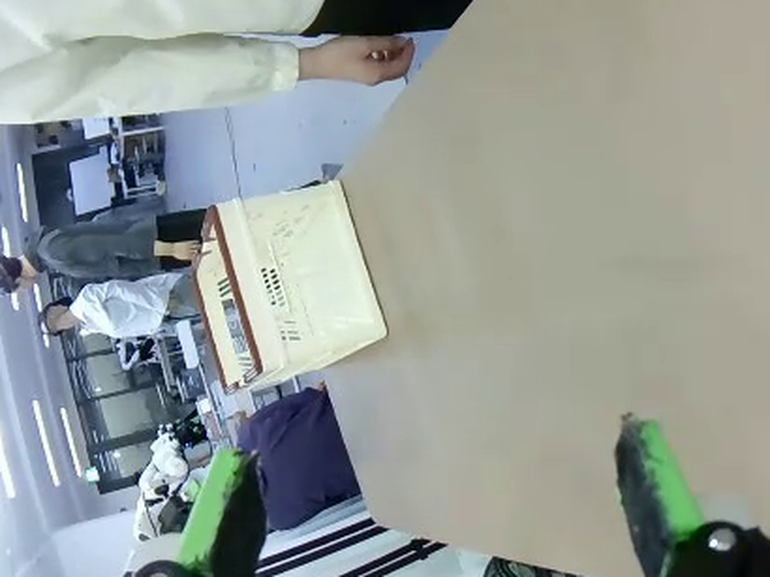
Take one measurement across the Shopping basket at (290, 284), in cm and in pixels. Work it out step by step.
Real span ≈ 26.2 cm
Edge pixels: (257, 198), (310, 368)
Span in pixels = √((310 − 257)² + (368 − 198)²) = 178 px
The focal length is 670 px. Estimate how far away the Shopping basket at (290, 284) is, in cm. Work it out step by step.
Distance = focal length × real span ÷ span in pixels = 670 × 26.2 ÷ 178 = 98.6 cm
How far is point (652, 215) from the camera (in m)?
0.507
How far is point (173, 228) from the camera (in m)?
3.289
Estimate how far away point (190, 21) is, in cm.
69.6
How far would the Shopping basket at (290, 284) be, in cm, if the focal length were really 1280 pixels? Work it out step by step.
Distance = focal length × real span ÷ span in pixels = 1280 × 26.2 ÷ 178 = 188.4 cm
